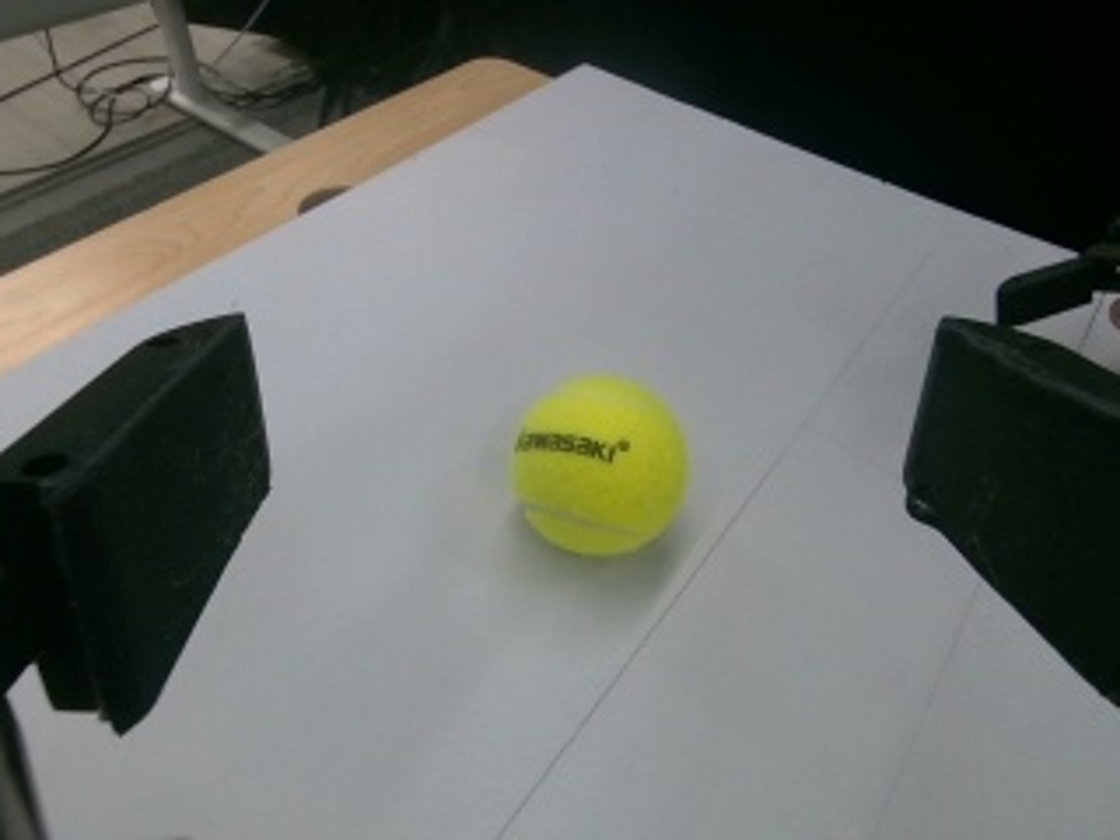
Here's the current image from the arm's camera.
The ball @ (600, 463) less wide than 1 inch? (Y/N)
N
